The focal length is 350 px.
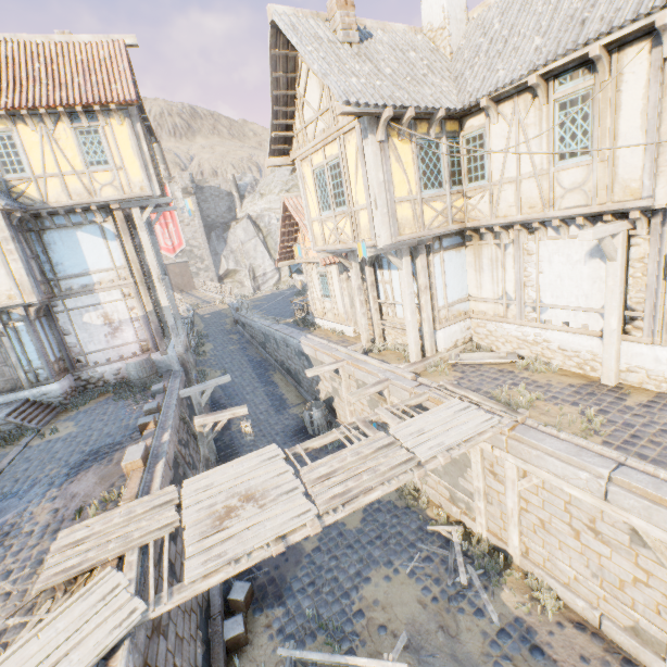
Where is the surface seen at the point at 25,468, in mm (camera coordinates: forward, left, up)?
(9345, 8110, -3561)

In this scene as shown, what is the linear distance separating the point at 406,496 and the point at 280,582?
400 centimetres

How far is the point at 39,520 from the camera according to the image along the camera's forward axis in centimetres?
721

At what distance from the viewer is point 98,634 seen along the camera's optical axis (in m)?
4.54

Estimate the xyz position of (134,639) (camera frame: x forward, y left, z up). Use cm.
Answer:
(460, 258, -396)

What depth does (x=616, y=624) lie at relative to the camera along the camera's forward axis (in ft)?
20.4

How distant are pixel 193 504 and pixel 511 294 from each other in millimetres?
9666

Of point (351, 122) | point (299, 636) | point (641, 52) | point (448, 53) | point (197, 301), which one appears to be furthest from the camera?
point (197, 301)

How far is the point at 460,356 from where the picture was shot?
1090 cm

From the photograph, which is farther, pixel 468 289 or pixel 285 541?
pixel 468 289

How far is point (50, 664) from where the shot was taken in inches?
170

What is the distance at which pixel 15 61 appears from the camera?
12030 millimetres

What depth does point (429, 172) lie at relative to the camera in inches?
360

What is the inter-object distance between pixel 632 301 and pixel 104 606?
11173 millimetres

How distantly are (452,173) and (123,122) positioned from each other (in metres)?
11.5

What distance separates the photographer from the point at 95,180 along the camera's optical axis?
40.6ft

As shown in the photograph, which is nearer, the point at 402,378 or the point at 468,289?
the point at 402,378

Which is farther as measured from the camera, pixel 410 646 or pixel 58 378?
pixel 58 378

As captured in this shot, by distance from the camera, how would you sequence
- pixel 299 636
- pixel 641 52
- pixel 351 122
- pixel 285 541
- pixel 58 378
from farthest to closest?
pixel 58 378 → pixel 351 122 → pixel 299 636 → pixel 641 52 → pixel 285 541

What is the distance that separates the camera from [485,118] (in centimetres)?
873

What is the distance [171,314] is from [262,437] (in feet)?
21.0

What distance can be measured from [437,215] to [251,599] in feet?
34.9

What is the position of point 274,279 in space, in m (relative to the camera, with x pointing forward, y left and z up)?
(48.67, 8.24, 7.54)
